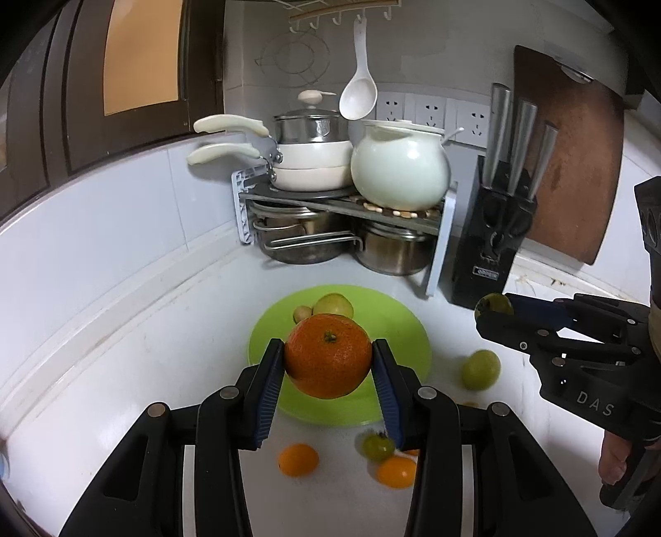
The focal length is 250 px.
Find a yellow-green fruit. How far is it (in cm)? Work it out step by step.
Position in the image: (331, 302)
Opposite edges: (316, 302), (352, 306)
Span in the image = sqrt((352 - 316)^2 + (306 - 302)^2) = 36 px
Actual span ≈ 4.4 cm
Depth = focal length * actual span / span in the image = 250 * 4.4 / 36 = 30.6 cm
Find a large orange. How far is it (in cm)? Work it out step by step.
Position in the image: (326, 349)
Opposite edges: (284, 356), (371, 356)
Span in the image = 371 - 284 = 87 px
Actual span ≈ 3.7 cm
Depth = focal length * actual span / span in the image = 250 * 3.7 / 87 = 10.6 cm
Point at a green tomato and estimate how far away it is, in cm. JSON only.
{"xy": [480, 371], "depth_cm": 22.9}
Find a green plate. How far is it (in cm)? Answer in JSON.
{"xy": [384, 317], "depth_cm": 33.9}
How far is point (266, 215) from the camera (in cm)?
41.0
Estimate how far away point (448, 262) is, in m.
0.484
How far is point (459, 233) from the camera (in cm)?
49.0
